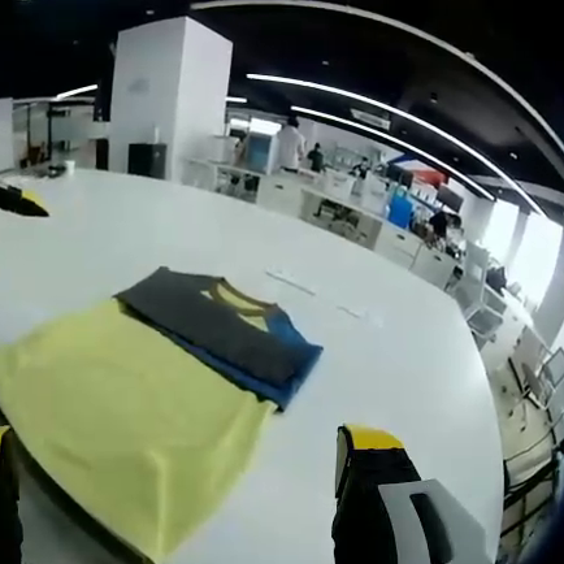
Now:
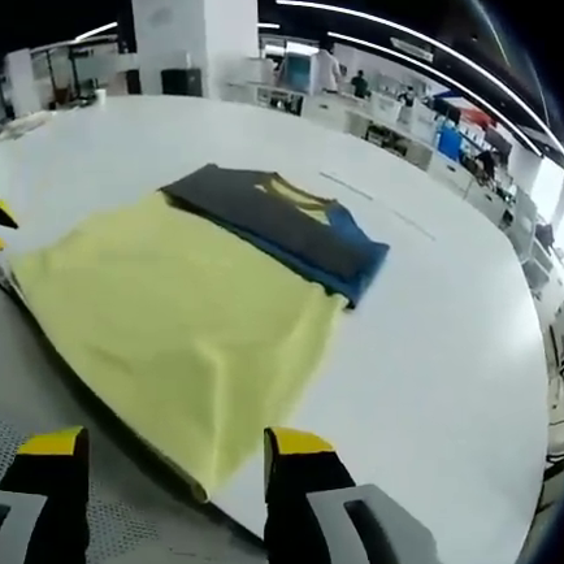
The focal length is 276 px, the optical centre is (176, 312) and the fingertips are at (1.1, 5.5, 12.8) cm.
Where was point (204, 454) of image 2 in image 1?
[151, 535]
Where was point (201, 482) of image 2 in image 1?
[149, 556]
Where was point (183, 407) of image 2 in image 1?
[132, 497]
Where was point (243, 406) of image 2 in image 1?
[182, 498]
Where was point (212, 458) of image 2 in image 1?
[158, 539]
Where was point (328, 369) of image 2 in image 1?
[256, 467]
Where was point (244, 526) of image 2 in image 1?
out of view
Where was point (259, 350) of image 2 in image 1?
[195, 453]
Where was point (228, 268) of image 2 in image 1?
[170, 379]
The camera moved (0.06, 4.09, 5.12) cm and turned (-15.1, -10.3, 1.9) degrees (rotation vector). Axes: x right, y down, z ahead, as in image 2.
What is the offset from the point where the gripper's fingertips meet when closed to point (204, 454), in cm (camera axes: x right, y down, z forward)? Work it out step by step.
Match in image 1: (151, 535)
Lens distortion: too large to triangulate
Depth ≈ 17.5 cm
Right of the camera ≈ 2.0 cm
Down from the camera ≈ 9.9 cm
Offset = (right, down, depth) - fingertips = (2.0, 9.9, 17.5) - (1.1, 5.5, 12.8) = (0.9, 4.4, 4.7) cm
Would the fingertips close on that exact spot? no
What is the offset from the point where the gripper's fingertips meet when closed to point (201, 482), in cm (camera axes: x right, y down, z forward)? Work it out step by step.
Match in image 1: (149, 556)
Lens distortion: too large to triangulate
Depth ≈ 16.1 cm
Right of the camera ≈ 1.7 cm
Down from the camera ≈ 11.5 cm
Offset = (right, down, depth) - fingertips = (1.7, 11.5, 16.1) - (1.1, 5.5, 12.8) = (0.6, 6.0, 3.3) cm
Would the fingertips close on that exact spot? no
